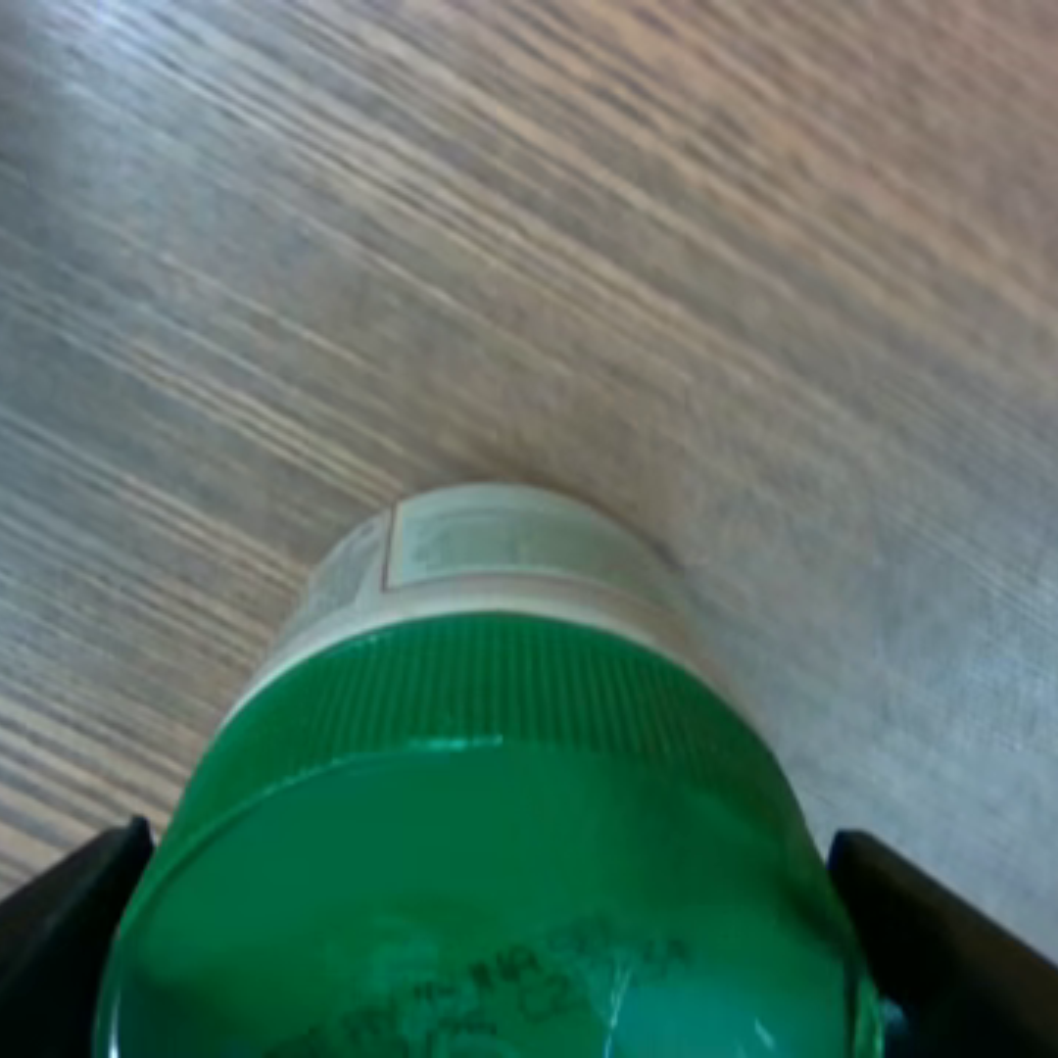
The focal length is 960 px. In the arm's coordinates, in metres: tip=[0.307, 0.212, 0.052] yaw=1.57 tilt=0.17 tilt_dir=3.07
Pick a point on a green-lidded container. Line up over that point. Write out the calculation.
Green-lidded container: pixel (486, 865)
Spot straight below the gripper: (483, 638)
Gap right in the picture: about 0.000 m
Gap up in the picture: about 0.017 m (measured in the arm's xy plane; from this camera angle, the point appears below the landing spot)
Picture right, in the arm's axes = (cos(yaw), sin(yaw)) = (cos(1.57), sin(1.57)) = (0.001, 1.000)
Picture up, in the arm's axes = (-sin(yaw), cos(yaw)) = (-1.000, 0.001)
Move = gap right * picture right + gap up * picture up = 0.000 * (0.001, 1.000) + 0.017 * (-1.000, 0.001) = (-0.017, 0.000) m
New position = tip + move = (0.307, 0.212) + (-0.017, 0.000) = (0.290, 0.212) m
Length of the move = sqrt((-0.017)^2 + 0.000^2) = 0.017 m
Lined up already (within 0.02 m)? 0.017 < 0.02, so yes
